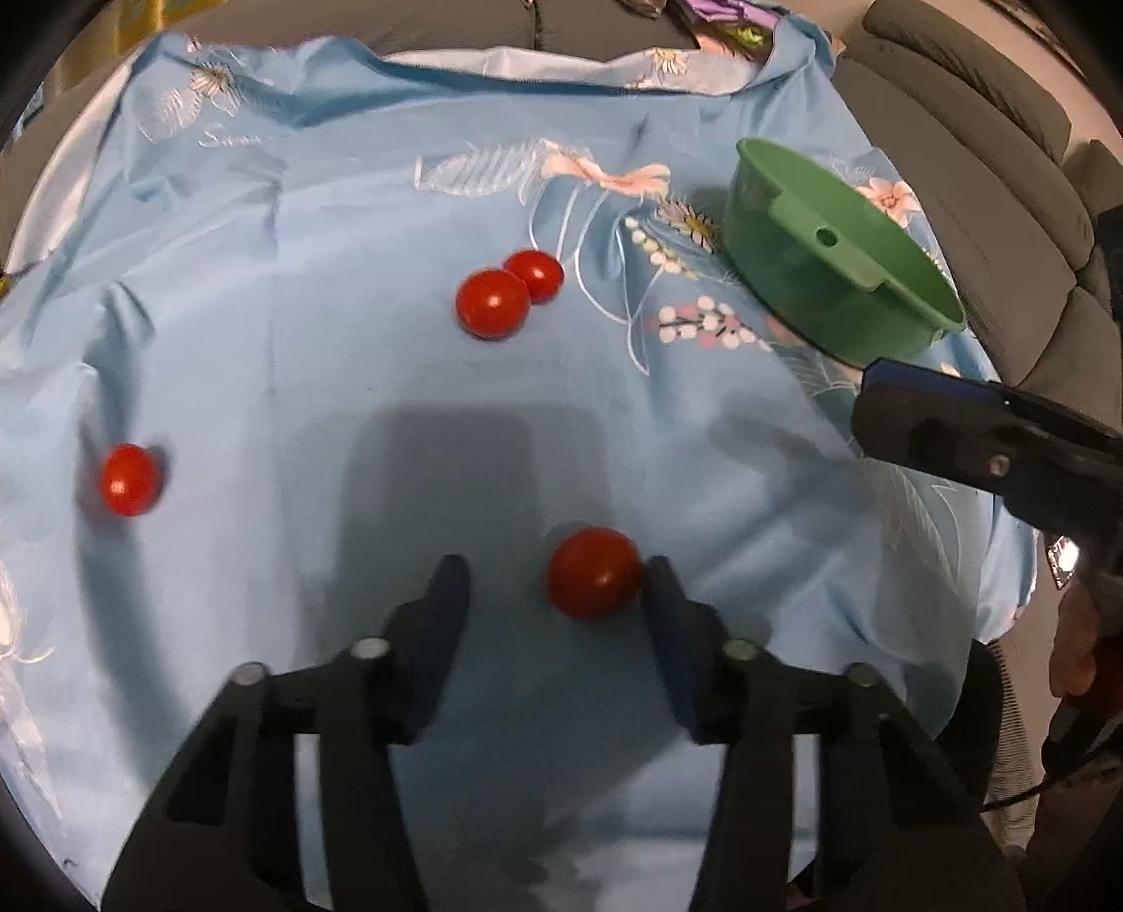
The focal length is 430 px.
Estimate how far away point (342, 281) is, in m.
0.179
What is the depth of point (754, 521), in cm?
13.9
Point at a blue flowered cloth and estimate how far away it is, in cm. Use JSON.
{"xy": [281, 393], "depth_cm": 14.5}
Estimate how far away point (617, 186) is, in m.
0.210
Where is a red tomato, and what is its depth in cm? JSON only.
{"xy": [594, 581], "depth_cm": 11.4}
